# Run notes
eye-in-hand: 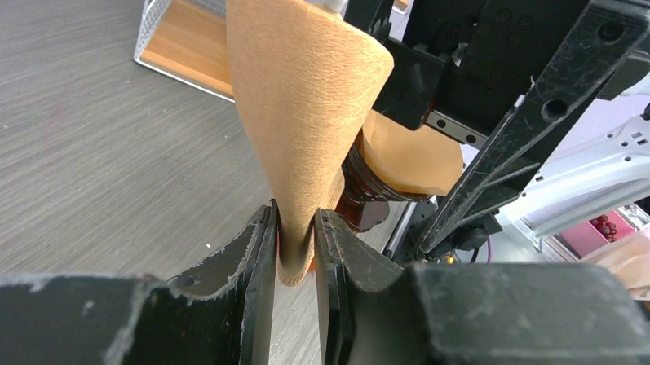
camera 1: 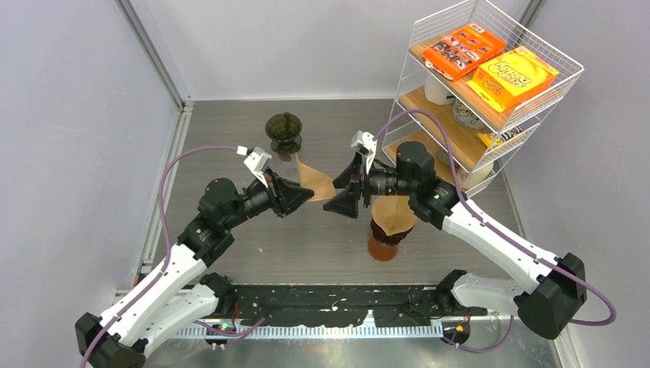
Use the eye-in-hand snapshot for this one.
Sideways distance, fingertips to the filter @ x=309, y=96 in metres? right 0.005 m
